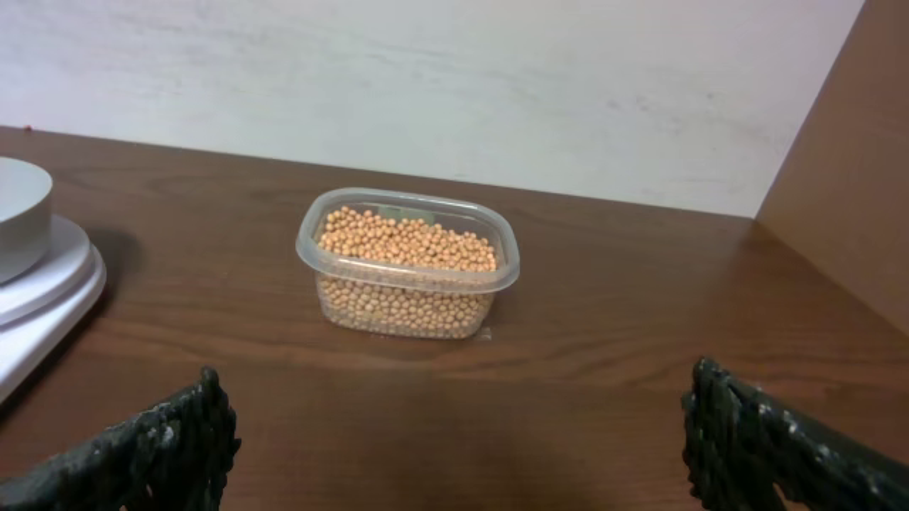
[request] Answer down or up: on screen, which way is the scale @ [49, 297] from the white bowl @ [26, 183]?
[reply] Down
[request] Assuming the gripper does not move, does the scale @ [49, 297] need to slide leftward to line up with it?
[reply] No
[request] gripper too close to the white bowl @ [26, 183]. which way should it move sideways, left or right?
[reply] Right
